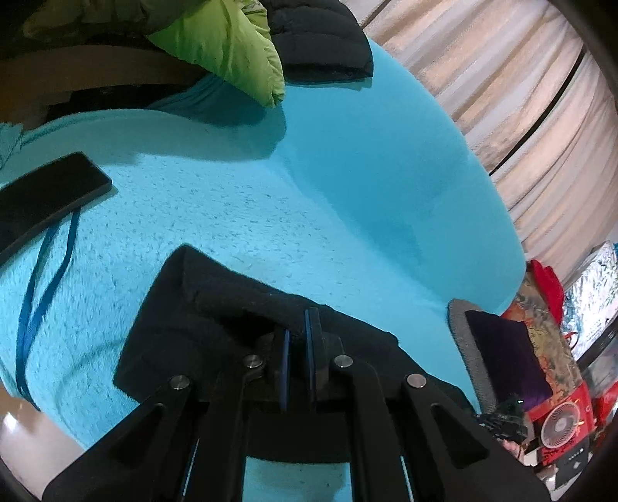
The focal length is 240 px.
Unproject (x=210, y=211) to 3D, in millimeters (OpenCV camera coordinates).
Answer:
(-110, -52, 283)

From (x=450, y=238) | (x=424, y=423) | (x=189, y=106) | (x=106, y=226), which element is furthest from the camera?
(x=450, y=238)

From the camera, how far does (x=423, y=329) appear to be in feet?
1.674

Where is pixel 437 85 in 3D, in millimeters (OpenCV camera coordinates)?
(513, -619, 612)

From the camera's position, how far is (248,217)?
0.333 m

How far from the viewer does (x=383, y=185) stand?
59.7 centimetres

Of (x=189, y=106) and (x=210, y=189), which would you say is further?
(x=189, y=106)

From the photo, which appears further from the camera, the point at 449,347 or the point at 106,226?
the point at 449,347

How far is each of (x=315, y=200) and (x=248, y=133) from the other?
0.244 meters

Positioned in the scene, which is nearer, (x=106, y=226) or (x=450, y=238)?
(x=106, y=226)

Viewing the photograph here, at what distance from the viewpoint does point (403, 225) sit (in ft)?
2.113

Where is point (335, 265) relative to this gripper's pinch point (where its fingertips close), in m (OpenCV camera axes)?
(0.065, -0.012, 0.285)

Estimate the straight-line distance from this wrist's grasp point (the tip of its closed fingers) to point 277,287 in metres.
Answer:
0.141

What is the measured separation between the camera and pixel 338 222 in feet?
2.003

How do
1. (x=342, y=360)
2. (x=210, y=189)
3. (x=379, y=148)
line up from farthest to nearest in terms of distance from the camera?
1. (x=379, y=148)
2. (x=210, y=189)
3. (x=342, y=360)

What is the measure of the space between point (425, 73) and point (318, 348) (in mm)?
979

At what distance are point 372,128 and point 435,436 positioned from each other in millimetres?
633

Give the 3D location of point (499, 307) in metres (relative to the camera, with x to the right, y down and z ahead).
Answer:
(0.940, 0.258, 0.805)

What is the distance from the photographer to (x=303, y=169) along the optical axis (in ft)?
1.905

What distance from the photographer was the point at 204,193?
0.299 meters

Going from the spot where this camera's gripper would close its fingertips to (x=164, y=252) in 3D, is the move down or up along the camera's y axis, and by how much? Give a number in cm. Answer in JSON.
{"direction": "up", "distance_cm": 3.5}

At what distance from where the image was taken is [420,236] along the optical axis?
65.8 cm

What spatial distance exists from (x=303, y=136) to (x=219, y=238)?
16.01 inches

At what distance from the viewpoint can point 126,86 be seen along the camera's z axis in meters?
0.253

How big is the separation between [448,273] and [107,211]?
0.892m

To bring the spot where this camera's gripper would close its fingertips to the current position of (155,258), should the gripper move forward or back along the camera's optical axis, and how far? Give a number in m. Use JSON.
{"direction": "forward", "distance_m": 0.055}

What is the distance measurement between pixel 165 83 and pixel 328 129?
401 millimetres
